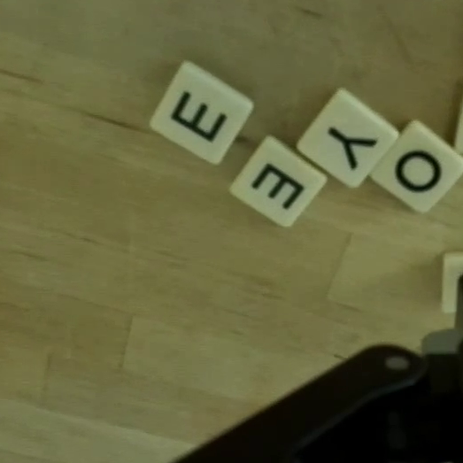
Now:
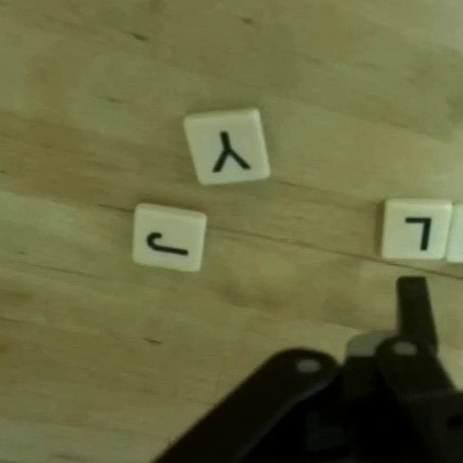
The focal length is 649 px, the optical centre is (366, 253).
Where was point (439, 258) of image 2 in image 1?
out of view
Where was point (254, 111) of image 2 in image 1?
hidden
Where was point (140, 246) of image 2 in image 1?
out of view
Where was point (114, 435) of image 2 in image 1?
out of view
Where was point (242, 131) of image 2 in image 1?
hidden
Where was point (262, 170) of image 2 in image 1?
hidden
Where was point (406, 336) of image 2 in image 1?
on the gripper
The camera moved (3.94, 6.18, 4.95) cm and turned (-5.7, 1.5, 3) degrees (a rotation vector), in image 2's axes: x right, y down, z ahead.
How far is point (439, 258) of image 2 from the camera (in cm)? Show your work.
Same point in image 1: out of view, so can't triangulate
Depth ~ 18.9 cm
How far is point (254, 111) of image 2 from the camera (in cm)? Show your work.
Same point in image 1: hidden, so can't triangulate
Depth ~ 15.8 cm
